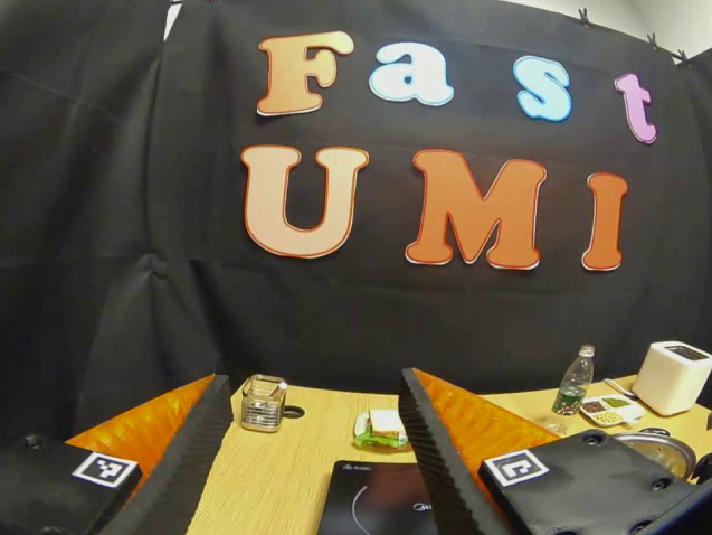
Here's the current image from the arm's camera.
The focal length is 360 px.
Operator: Find the distance between point (77, 177) and the camera.
Robot: 55.9cm
Operator: Find the distance between point (278, 345) and the camera.
Robot: 89.6cm
Operator: Find the distance between point (303, 458) and the camera.
Robot: 52.9cm
Operator: Find the distance between point (49, 282) and the camera.
Robot: 50.7cm
Operator: Find the distance between point (525, 80) and the camera.
Robot: 79.1cm
Operator: Find the distance between point (349, 40) and the camera.
Robot: 82.2cm
Operator: the depth at point (191, 433)?
Robot: 9.9cm
